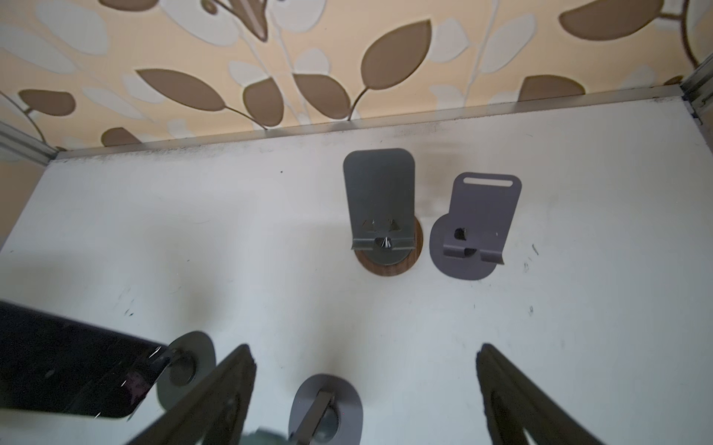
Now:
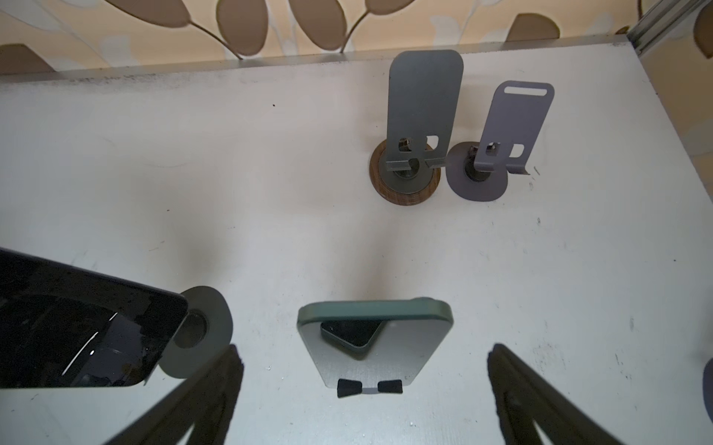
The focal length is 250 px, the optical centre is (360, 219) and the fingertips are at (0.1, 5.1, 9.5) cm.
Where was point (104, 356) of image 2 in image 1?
[101, 390]
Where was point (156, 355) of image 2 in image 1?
[144, 393]
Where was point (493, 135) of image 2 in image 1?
[459, 221]
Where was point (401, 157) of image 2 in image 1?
[368, 236]
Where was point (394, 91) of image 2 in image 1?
[350, 181]
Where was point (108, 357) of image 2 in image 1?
[104, 391]
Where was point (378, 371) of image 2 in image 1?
out of view
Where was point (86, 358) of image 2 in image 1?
[84, 394]
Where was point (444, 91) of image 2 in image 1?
[398, 182]
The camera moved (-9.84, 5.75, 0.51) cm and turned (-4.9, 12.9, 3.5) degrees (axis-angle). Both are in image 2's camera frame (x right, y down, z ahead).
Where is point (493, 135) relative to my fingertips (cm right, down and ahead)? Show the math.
Same point in image 1: (459, 221)
Lens distortion: small
With the camera's turn undone = (459, 221) rotated by (4.9, -12.9, -3.5) degrees = (398, 196)
Shift in x = 398 − 493 = -95 px
Pixels from centre = 398 − 360 = 38 px
Depth = (focal length × move right − pixels from centre × move ahead) / shift = (250 × (-9.84) − 38 × 0.51) / (-95) = (-2460 − 19.38) / (-95) = -2479.38 / (-95) = 26.1 cm
Right of the camera ≈ 13.8 cm
Down from the camera ≈ -8.2 cm
Offset = (right, down, depth) − fingertips = (13.8, -8.2, 26.1) − (0.1, 5.1, 9.5) = (13.7, -13.3, 16.6) cm
Between the fingers? no
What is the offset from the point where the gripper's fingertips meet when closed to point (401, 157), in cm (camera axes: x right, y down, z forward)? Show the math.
Same point in image 1: (368, 236)
Lens distortion: small
With the camera's turn undone = (368, 236) rotated by (4.9, -12.9, -3.5) degrees = (312, 216)
Shift in x = 312 − 401 = -89 px
Pixels from centre = 312 − 360 = -48 px
Depth = (focal length × move right − pixels from centre × move ahead) / shift = (250 × (-9.84) − (-48) × 0.51) / (-89) = (-2460 − (-24.48)) / (-89) = -2435.52 / (-89) = 27.4 cm
Right of the camera ≈ 4.5 cm
Down from the camera ≈ -6.3 cm
Offset = (right, down, depth) − fingertips = (4.5, -6.3, 27.4) − (0.1, 5.1, 9.5) = (4.4, -11.4, 17.9) cm
Between the fingers? no
